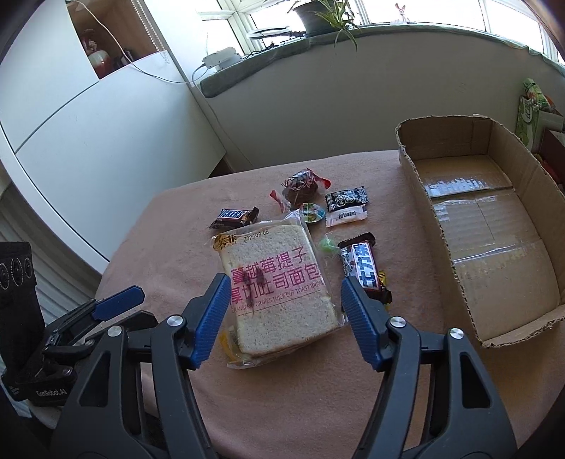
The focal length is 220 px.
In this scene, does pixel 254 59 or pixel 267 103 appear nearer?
pixel 254 59

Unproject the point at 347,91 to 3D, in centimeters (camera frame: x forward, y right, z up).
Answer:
(55.0, 19.3, 39.6)

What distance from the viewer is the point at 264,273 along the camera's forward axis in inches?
6.64

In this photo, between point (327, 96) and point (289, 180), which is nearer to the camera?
point (289, 180)

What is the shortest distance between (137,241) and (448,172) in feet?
1.915

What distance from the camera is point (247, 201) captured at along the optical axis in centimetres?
33.7

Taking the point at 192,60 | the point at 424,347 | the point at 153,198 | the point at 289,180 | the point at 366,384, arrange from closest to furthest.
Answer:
the point at 424,347, the point at 366,384, the point at 289,180, the point at 153,198, the point at 192,60

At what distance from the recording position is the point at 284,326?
14.9 cm

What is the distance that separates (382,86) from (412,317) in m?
0.629

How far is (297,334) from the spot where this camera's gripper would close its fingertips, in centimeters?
4.9

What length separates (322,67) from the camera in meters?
0.511

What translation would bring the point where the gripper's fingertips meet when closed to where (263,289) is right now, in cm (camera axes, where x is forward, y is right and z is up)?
(3.4, -1.7, -1.5)

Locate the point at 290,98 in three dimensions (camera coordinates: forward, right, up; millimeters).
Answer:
(615, 22, 398)

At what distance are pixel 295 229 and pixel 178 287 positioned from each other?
197 mm

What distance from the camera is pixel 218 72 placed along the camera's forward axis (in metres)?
0.593

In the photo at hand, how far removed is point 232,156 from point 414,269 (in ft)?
2.729

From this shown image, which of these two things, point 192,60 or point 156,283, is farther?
point 192,60

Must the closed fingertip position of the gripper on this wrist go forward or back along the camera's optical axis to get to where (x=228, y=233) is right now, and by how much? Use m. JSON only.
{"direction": "forward", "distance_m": 0.060}

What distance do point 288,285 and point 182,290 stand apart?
0.590ft

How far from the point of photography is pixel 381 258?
0.194 meters

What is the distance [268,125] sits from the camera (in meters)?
0.715

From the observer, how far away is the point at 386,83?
0.492 meters

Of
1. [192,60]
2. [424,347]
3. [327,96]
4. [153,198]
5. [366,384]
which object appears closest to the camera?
[424,347]

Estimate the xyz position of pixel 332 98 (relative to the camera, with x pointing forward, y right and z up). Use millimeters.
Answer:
(582, 149, 385)

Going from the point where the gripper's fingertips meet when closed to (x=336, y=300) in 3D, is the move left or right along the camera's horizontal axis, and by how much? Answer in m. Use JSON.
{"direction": "right", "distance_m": 0.047}

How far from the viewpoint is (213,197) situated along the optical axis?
38.8 centimetres

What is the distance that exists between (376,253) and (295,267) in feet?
0.292
